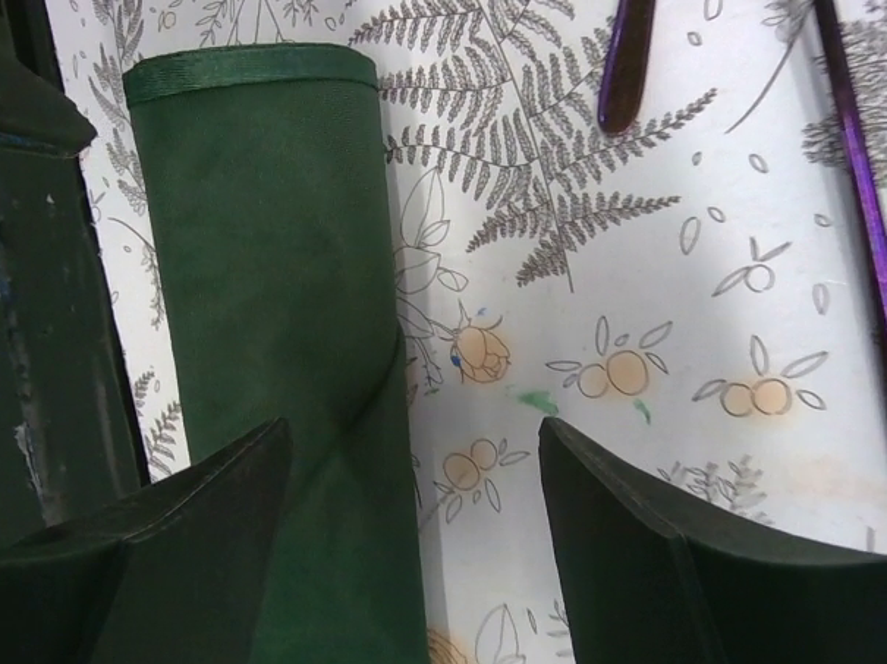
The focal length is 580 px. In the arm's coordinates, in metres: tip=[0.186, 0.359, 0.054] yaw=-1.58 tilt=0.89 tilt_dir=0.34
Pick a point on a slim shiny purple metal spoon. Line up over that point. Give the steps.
Slim shiny purple metal spoon: pixel (628, 57)
Spot straight below the gripper: (463, 411)
Error right in the picture: about 0.049 m
Error up in the picture: about 0.101 m
Picture right, in the arm's axes = (cos(yaw), sin(yaw)) = (cos(-1.58), sin(-1.58)) = (-0.009, -1.000)
Picture up, in the arm's axes = (-sin(yaw), cos(yaw)) = (1.000, -0.009)
Move = error right * picture right + error up * picture up = 0.049 * (-0.009, -1.000) + 0.101 * (1.000, -0.009) = (0.101, -0.050) m
Goal = tip + move = (0.186, 0.359) + (0.101, -0.050) = (0.287, 0.309) m
Length of the move = sqrt(0.101^2 + (-0.050)^2) = 0.113 m
Lined up to begin with (within 0.02 m)? 0.113 >= 0.02, so no
